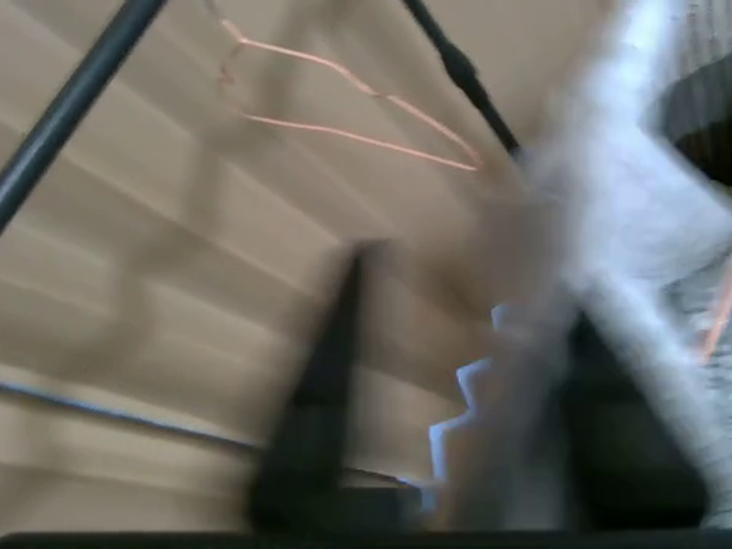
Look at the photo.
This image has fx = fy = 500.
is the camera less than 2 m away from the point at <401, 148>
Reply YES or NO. YES
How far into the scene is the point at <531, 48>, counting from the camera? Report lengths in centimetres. ~106.3 cm
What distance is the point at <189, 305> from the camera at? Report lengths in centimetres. ~76.0 cm
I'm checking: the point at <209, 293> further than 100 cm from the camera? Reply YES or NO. NO
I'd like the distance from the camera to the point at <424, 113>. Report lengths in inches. ~36.5 in
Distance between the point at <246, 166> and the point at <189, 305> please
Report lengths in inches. ~8.7 in
